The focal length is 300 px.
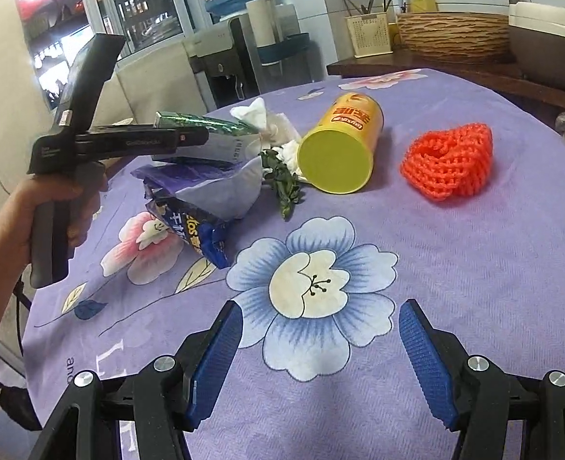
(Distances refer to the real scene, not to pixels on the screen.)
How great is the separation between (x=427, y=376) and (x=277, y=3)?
123.6 cm

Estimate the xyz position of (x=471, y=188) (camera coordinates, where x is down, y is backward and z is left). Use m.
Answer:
(-0.034, -0.204, -0.151)

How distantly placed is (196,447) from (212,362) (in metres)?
0.107

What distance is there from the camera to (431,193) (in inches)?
8.33

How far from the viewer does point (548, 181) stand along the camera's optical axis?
183 millimetres

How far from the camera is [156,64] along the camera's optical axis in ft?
3.200

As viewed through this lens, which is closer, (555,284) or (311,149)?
(555,284)

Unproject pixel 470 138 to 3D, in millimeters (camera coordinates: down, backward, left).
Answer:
(-72, -190, -144)

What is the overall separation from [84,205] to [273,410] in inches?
8.41

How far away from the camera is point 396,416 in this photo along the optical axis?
0.402 ft

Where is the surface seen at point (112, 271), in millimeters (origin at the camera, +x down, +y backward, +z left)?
(46, -299, 197)

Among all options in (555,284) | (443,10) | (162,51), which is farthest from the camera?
(162,51)

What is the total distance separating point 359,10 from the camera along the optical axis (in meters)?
0.791

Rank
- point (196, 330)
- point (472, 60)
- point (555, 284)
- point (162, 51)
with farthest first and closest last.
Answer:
point (162, 51) > point (472, 60) > point (196, 330) > point (555, 284)

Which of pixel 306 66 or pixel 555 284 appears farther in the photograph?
pixel 306 66

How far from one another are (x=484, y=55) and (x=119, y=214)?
2.821ft

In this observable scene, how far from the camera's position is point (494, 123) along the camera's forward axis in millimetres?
260

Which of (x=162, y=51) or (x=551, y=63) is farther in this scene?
(x=162, y=51)

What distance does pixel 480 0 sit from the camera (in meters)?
0.624

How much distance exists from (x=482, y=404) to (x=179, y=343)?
0.200 metres

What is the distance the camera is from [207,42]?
0.914 metres

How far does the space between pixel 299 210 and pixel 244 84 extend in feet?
2.754

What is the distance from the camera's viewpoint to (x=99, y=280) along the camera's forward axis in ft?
0.965
